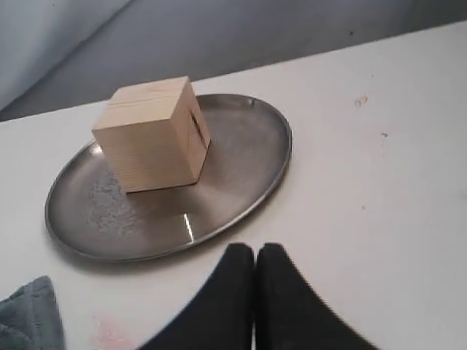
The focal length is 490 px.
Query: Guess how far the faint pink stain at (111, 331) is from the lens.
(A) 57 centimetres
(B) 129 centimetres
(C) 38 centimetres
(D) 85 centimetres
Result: (C) 38 centimetres
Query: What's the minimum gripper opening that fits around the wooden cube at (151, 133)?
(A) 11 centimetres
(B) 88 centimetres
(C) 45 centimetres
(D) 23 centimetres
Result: (A) 11 centimetres
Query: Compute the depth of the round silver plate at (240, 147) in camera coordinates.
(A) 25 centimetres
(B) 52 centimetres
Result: (B) 52 centimetres
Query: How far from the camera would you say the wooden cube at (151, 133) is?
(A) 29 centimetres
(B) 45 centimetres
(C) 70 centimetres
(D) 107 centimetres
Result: (B) 45 centimetres
